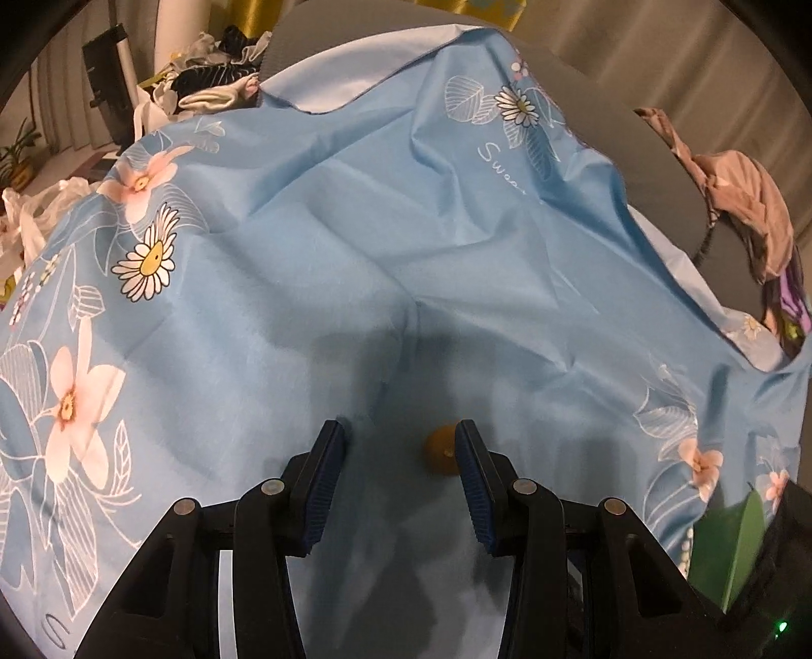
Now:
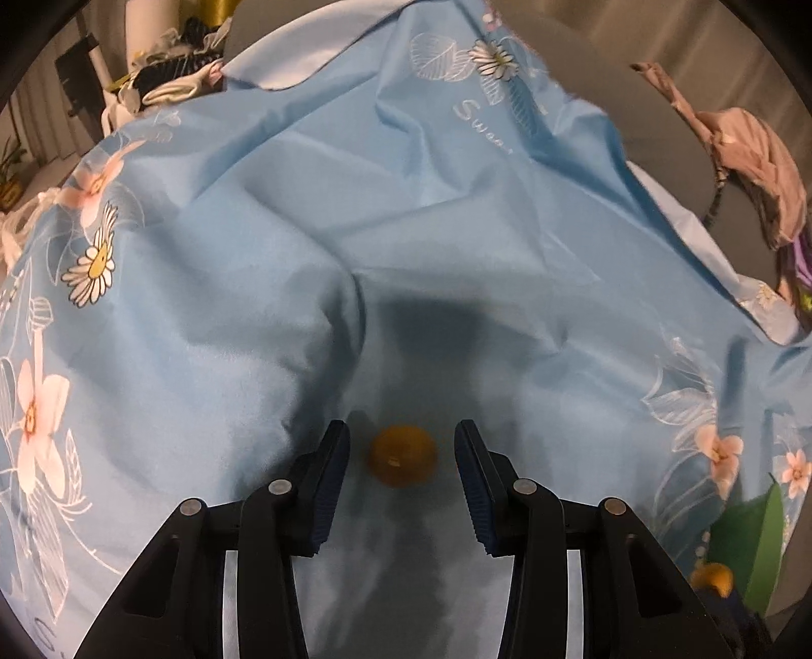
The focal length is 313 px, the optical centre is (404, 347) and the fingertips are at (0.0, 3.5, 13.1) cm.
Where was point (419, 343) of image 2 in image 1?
[453, 361]
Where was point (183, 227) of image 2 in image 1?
[245, 239]
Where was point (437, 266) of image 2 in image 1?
[472, 298]
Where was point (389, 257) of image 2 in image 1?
[434, 288]
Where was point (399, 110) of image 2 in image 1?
[432, 150]
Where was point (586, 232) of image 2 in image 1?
[588, 270]
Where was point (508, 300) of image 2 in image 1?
[527, 328]
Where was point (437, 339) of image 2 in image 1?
[468, 358]
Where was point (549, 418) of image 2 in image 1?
[555, 429]
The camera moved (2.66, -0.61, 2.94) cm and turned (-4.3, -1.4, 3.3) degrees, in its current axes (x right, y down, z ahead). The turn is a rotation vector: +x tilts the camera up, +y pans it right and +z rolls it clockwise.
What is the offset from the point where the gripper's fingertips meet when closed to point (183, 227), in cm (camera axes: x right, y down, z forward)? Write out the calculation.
Match in image 1: (245, 239)
Lens distortion: too large to triangulate
Estimated depth ~ 13.8 cm
Right of the camera ~ -12.7 cm
Down from the camera ~ -6.9 cm
From the fingertips = (right, down, depth) - fingertips = (-12.7, -6.9, 13.8) - (0.0, 3.5, 13.1) = (-12.7, -10.4, 0.7) cm
Between the fingers? no
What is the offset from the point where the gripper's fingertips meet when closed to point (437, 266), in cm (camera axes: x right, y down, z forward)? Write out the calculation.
Match in image 1: (472, 298)
Lens distortion: small
Corrected for the turn = (472, 298) rotated by (4.3, 1.4, -3.3) degrees = (477, 269)
Disparity in x = 477 - 437 = 40 px
Pixels from centre = 477 - 404 = 73 px
Depth = (focal length * move right - pixels from centre * move ahead) / disparity = (313 * 2.66 - 73 * 2.94) / 40 = (832.58 - 214.62) / 40 = 617.96 / 40 = 15.4 cm
Right of the camera = (x - centre x) * depth / focal length = (437 - 404) * 15.4 / 313 = 1.6 cm
Down from the camera = (y - centre y) * depth / focal length = (266 - 347) * 15.4 / 313 = -4.0 cm
From the fingertips = (right, down, depth) - fingertips = (1.6, -4.0, 15.4) - (0.0, 3.5, 13.1) = (1.6, -7.5, 2.3) cm
Between the fingers? no
